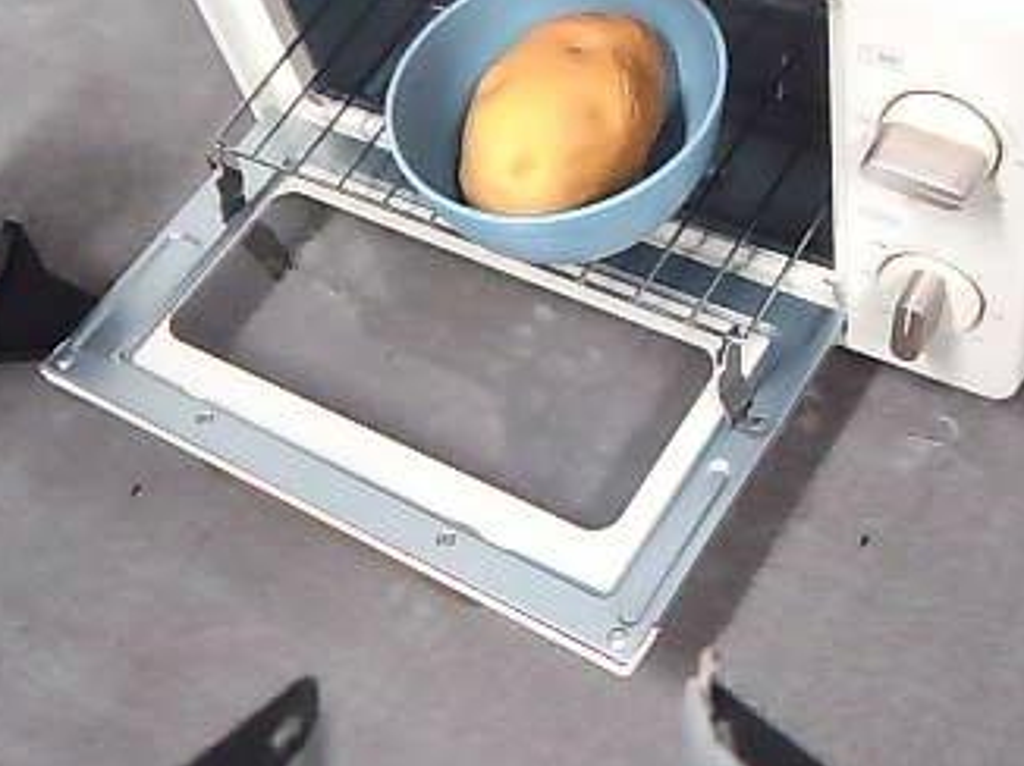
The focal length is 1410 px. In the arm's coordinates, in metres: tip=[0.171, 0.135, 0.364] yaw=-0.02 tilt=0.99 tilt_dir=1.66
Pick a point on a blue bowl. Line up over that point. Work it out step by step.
Blue bowl: pixel (475, 29)
Going straight down, the gripper lands: below the image
Gap right in the image ~ -0.044 m
Gap up in the image ~ 0.369 m
Image right, in the arm's axes = (cos(yaw), sin(yaw)) = (cos(-0.02), sin(-0.02)) = (1.000, -0.020)
Image up, in the arm's axes = (-sin(yaw), cos(yaw)) = (0.020, 1.000)
Move = gap right * image right + gap up * image up = -0.044 * (1.000, -0.020) + 0.369 * (0.020, 1.000) = (-0.037, 0.370) m
Target = tip + move = (0.171, 0.135) + (-0.037, 0.370) = (0.134, 0.505) m
Length of the move = sqrt((-0.037)**2 + 0.370**2) = 0.372 m
Lined up before the move (within 0.02 m)? 0.372 >= 0.02, so no
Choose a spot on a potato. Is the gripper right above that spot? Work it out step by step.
Potato: pixel (566, 108)
Going straight down, the gripper lands: below the image
Gap right in the image ~ -0.011 m
Gap up in the image ~ 0.310 m
Image right, in the arm's axes = (cos(yaw), sin(yaw)) = (cos(-0.02), sin(-0.02)) = (1.000, -0.020)
Image up, in the arm's axes = (-sin(yaw), cos(yaw)) = (0.020, 1.000)
Move = gap right * image right + gap up * image up = -0.011 * (1.000, -0.020) + 0.310 * (0.020, 1.000) = (-0.005, 0.310) m
Target = tip + move = (0.171, 0.135) + (-0.005, 0.310) = (0.166, 0.445) m
Length of the move = sqrt((-0.005)**2 + 0.310**2) = 0.310 m
Lined up (within 0.02 m)? 0.310 >= 0.02, so no
